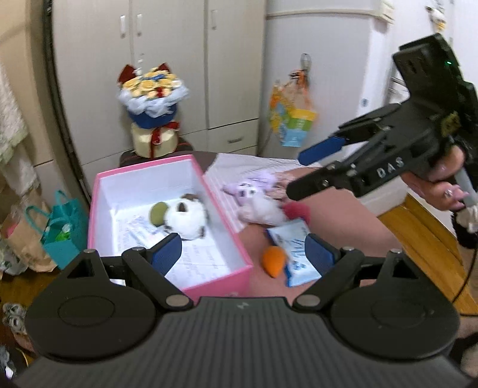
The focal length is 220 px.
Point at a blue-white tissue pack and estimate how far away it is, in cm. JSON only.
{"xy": [294, 251], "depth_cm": 37.3}
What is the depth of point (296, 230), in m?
0.410
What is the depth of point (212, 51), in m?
0.947
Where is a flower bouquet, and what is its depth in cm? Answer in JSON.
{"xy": [152, 107], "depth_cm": 68.8}
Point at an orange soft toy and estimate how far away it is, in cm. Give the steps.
Location: (273, 262)
Opposite edges: (261, 257), (285, 266)
Size in pixels = sqrt((285 - 261)^2 + (266 - 257)^2) = 26 px
Physical size: about 4.2 cm
Depth = focal length * physical size / size in pixels = 220 * 4.2 / 26 = 35.5 cm
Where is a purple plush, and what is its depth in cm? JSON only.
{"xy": [254, 191], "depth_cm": 47.9}
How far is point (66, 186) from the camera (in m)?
0.965
